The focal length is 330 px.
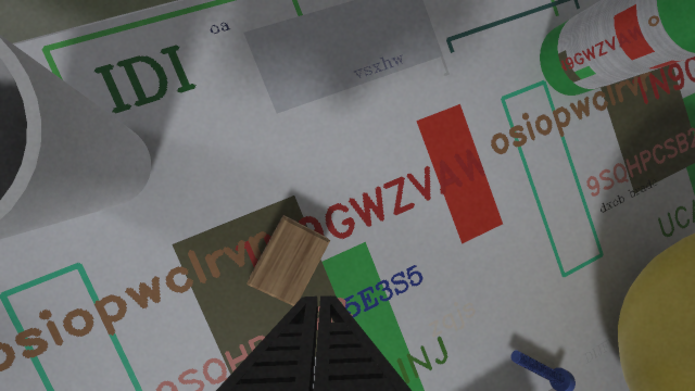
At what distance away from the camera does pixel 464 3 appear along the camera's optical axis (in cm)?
21.5

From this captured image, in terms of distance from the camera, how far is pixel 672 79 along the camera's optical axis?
252mm

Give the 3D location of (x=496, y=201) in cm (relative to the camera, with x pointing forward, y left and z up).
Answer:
(22.0, -10.0, -0.4)

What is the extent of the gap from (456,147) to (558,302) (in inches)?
5.24

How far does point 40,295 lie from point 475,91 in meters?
0.272

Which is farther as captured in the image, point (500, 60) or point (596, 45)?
point (500, 60)

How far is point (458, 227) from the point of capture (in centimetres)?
21.4

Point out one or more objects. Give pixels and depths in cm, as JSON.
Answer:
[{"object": "bolt", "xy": [556, 376], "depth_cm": 21.7}, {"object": "block", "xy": [288, 261], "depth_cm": 17.5}, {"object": "cup", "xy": [59, 150], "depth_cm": 8.8}, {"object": "bottle", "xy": [617, 42], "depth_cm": 17.8}]

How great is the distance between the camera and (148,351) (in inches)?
6.93

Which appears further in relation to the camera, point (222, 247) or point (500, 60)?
point (500, 60)

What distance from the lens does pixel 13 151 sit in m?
0.141

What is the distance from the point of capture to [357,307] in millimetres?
200

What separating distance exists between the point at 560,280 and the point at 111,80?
12.03 inches

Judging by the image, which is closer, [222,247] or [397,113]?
[222,247]

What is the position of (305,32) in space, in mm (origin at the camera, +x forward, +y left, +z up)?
(193, 25, 96)

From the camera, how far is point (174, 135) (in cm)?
17.8

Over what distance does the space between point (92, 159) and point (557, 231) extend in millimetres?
265

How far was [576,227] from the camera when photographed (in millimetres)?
234
